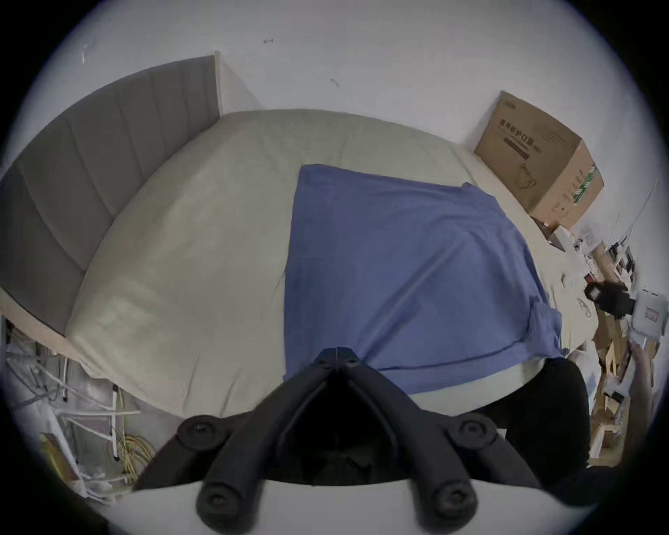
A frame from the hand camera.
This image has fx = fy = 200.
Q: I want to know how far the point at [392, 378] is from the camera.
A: The point at [392, 378] sits about 21 cm away.
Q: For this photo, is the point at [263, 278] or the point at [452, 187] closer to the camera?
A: The point at [263, 278] sits closer.
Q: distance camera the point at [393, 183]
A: Estimated at 45 cm.
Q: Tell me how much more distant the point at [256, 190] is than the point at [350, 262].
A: 7 cm farther.
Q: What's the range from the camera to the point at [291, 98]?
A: Roughly 74 cm from the viewpoint.
